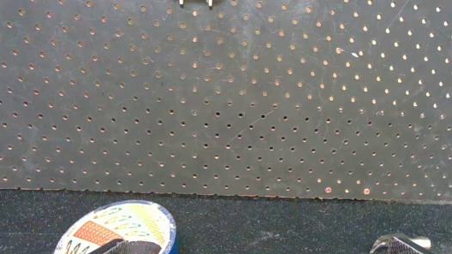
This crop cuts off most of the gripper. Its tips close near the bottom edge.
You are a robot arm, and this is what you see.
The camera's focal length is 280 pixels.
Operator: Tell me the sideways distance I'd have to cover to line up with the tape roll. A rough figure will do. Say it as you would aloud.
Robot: One hundred twenty-one millimetres to the left
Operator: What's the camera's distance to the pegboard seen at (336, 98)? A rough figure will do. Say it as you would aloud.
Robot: Three hundred eighteen millimetres
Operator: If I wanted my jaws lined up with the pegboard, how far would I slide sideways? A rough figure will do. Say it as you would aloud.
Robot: Eighty-two millimetres to the right
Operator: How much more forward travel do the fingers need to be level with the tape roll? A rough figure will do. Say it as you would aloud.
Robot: One hundred thirty-one millimetres
